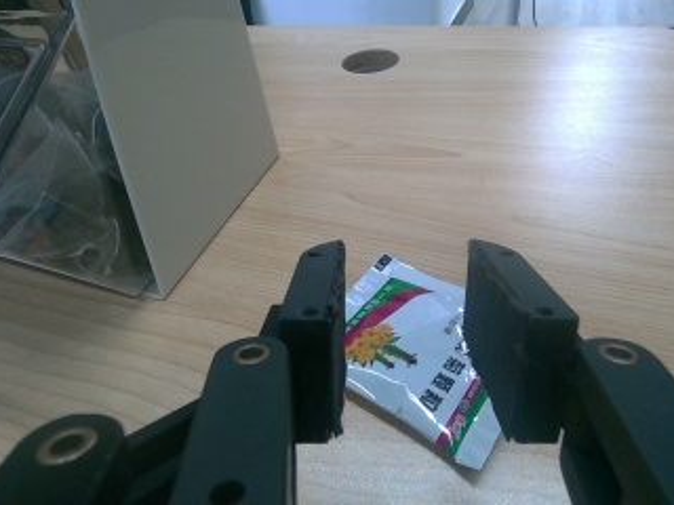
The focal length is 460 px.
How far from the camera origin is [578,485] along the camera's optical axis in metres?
0.063

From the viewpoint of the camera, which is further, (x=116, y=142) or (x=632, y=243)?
(x=632, y=243)

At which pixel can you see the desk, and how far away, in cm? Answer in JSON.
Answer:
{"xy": [554, 158], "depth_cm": 26.1}

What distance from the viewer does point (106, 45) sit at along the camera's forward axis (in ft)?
0.571

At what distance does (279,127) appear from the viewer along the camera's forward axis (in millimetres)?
333

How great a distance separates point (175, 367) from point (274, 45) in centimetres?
36.0

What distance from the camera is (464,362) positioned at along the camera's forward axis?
0.555 feet

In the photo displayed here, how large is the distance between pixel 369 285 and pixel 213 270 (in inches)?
3.23

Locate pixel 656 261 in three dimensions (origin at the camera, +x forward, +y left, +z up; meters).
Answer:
(0.197, -0.145, -0.004)

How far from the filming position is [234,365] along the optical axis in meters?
0.064

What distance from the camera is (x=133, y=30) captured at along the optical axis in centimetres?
18.4

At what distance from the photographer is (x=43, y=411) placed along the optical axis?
19.3 cm

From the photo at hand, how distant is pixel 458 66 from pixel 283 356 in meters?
0.360

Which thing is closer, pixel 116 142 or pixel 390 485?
pixel 390 485

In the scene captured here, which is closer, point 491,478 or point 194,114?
point 491,478

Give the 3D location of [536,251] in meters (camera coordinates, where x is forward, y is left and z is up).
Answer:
(0.213, -0.095, 0.000)

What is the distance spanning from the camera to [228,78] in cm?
24.4

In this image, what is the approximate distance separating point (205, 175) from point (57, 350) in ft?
0.344

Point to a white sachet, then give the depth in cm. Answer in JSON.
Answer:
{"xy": [418, 365], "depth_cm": 16.9}
